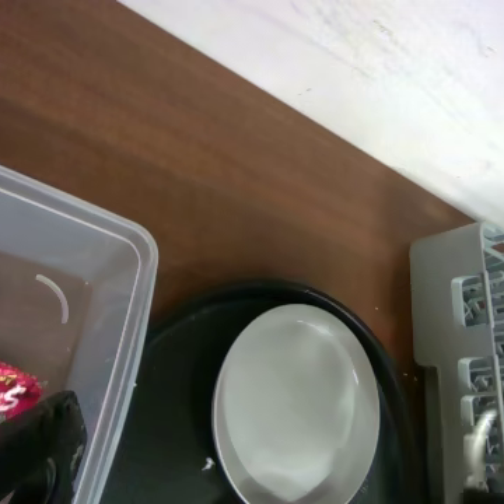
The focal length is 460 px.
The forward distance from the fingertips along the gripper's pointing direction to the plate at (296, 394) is 25 cm.
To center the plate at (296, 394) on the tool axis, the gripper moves 1 cm to the left and 23 cm down.
